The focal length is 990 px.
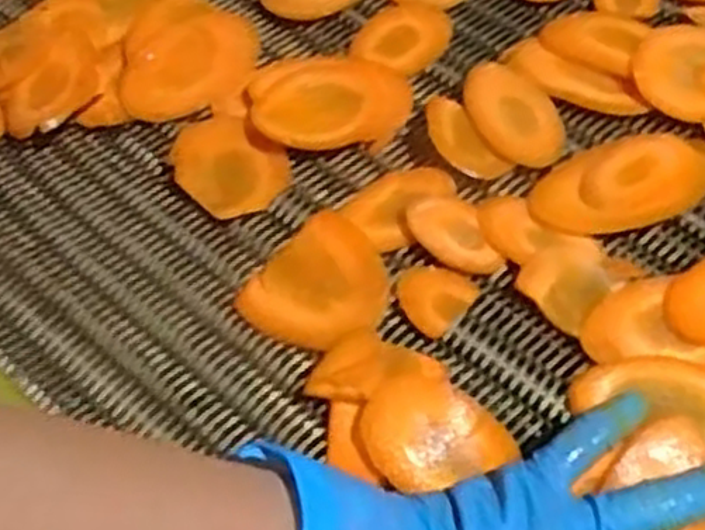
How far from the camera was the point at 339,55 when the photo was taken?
0.511m

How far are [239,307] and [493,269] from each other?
0.115 metres

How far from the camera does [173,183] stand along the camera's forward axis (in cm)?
48.5

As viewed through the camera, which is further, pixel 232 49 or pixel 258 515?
pixel 232 49

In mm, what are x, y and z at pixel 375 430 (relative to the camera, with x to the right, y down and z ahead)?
(9, 66, 398)

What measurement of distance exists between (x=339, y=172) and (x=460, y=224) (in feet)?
0.228

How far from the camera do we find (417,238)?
0.449m

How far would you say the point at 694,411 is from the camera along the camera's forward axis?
389 millimetres

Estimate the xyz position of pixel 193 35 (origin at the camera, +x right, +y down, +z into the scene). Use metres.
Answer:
(-0.085, -0.123, 0.527)

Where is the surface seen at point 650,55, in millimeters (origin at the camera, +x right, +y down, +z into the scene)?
(151, -106, 490)

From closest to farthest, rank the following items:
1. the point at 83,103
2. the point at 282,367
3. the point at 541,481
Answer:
the point at 541,481 < the point at 282,367 < the point at 83,103

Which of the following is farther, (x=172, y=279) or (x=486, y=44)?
(x=486, y=44)

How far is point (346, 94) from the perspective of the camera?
1.629 feet

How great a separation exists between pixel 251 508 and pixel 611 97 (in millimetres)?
285

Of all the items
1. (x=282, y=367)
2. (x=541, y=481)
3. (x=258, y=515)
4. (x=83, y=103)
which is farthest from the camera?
(x=83, y=103)

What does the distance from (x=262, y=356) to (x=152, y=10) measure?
215 millimetres

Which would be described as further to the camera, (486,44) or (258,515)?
(486,44)

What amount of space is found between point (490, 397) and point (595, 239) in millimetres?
89

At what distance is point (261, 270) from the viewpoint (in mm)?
453

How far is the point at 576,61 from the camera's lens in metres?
0.499

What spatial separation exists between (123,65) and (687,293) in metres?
0.303

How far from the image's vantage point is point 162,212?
0.479m

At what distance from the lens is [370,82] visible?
1.643 ft
